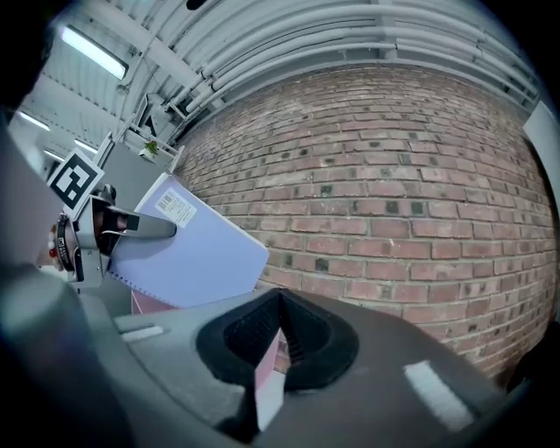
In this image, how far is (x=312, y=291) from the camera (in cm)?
35.2

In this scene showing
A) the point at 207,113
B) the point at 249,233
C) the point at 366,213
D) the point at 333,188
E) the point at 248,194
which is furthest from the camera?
the point at 207,113

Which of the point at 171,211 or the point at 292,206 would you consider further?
the point at 292,206

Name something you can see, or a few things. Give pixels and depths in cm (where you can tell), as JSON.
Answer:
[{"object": "pink organizer", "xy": [153, 305]}, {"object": "notebook", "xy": [188, 255], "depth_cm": 18.1}]

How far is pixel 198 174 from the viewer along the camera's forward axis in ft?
2.75

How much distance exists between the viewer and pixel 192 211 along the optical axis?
19.3 centimetres

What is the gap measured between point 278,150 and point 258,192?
0.721ft

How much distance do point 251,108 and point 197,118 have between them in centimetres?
126.1

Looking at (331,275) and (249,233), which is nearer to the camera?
(331,275)

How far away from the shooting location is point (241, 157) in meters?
0.65

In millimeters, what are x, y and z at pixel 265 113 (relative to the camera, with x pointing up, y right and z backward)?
(700, -87, -686)

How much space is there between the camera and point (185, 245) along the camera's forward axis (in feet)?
0.59

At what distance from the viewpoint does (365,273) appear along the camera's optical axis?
30.5 cm

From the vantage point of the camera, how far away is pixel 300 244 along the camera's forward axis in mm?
403

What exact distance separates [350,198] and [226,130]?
3.304ft

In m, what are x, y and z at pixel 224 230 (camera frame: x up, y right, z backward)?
(-0.010, -0.094, -0.216)

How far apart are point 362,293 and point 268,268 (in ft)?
0.96

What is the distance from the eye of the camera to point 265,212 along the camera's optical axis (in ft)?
1.60
